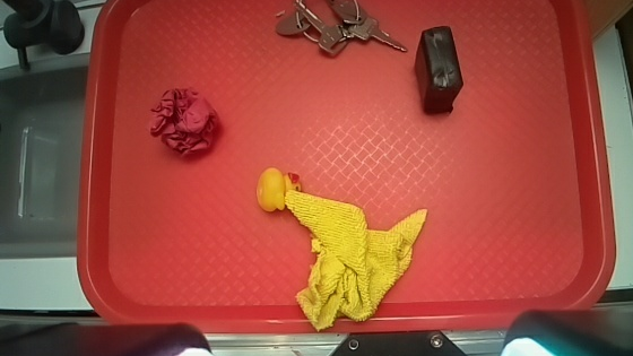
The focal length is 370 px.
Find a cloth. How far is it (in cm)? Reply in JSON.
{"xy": [352, 258], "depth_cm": 26.1}
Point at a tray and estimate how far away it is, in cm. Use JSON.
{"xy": [113, 162], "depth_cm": 29.3}
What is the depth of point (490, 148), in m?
0.29
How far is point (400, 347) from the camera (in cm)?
25.3
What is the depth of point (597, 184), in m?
0.27
